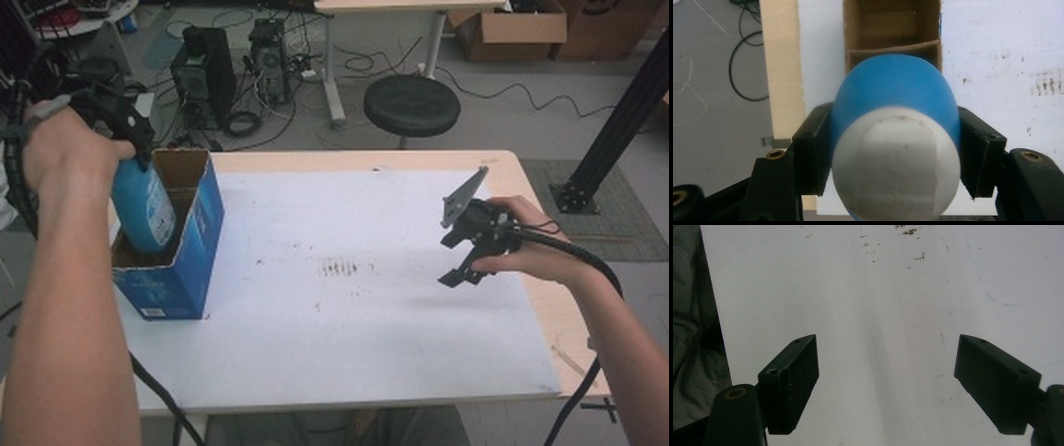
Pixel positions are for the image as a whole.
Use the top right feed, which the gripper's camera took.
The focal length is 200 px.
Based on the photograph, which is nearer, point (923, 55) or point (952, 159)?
point (952, 159)

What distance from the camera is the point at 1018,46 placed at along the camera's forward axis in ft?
1.13

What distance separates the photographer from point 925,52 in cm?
21.7

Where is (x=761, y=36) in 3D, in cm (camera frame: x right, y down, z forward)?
(-58.9, -40.7, 108.8)

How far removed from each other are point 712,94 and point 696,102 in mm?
115

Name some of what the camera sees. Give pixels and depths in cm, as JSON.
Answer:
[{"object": "white cap", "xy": [897, 161], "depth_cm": 6.2}, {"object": "box", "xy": [891, 35], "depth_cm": 35.6}]

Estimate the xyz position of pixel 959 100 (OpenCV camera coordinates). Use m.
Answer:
(0.165, -0.018, 0.363)

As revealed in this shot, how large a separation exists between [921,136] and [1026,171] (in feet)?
0.11

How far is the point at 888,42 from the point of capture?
1.174 ft

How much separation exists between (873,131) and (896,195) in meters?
0.02

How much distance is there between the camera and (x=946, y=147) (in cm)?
6.3

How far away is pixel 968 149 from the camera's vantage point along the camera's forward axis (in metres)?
0.08

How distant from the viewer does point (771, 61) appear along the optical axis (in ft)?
1.34

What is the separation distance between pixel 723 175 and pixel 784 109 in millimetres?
1112

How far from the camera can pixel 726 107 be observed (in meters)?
1.15

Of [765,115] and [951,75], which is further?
[765,115]

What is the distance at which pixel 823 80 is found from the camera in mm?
389

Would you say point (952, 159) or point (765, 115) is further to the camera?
point (765, 115)
